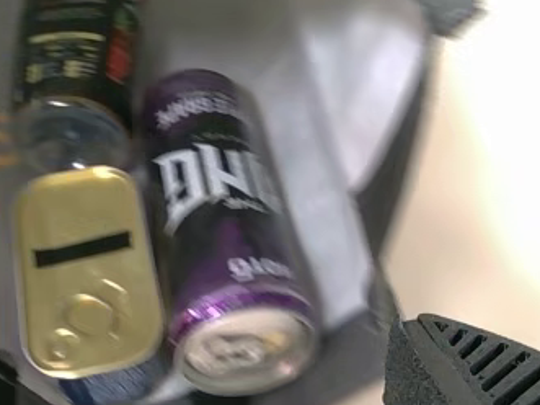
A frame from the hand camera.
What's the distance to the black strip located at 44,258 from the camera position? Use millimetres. 272 mm
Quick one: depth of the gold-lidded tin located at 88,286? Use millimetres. 266 mm
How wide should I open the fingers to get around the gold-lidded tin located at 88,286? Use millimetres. 57 mm
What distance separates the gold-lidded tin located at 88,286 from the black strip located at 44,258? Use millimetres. 24 mm
